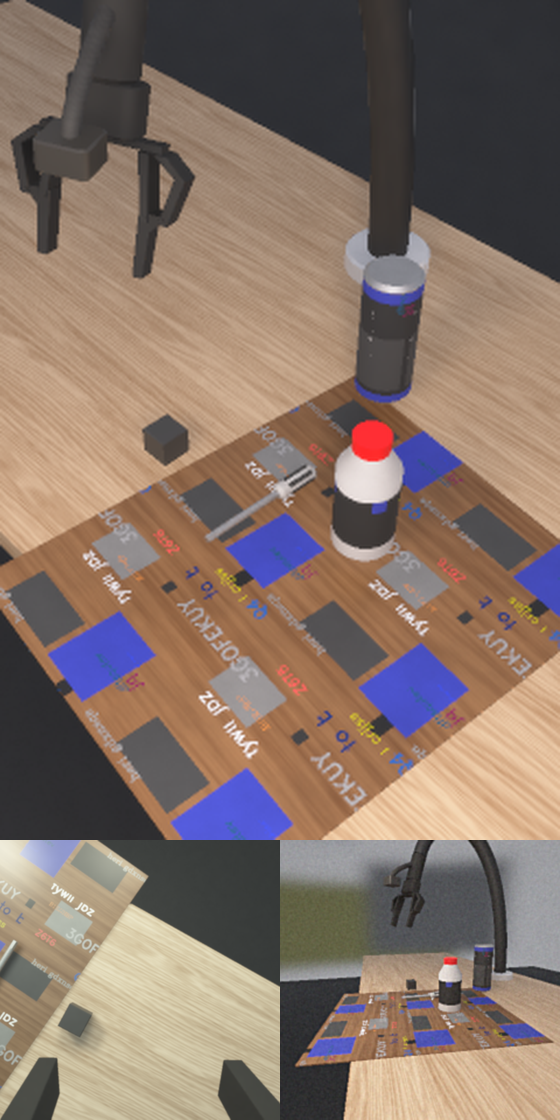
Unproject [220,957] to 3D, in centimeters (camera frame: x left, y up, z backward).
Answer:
(-10.2, 2.9, -31.5)

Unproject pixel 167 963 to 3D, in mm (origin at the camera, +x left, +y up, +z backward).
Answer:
(-34, 21, -304)

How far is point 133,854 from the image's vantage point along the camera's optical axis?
122.9 cm

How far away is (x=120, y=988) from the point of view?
294 millimetres

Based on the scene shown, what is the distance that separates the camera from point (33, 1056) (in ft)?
0.906

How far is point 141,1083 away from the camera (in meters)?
0.294

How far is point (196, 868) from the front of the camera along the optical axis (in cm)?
127.6

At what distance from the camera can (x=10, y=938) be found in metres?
0.275

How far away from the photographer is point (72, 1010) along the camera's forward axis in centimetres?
25.8

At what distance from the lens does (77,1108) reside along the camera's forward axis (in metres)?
0.282

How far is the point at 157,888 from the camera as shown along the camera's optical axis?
1.241 metres

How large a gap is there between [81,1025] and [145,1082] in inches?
4.33

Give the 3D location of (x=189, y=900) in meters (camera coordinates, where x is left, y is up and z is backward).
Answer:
(-0.251, 0.412, -1.264)
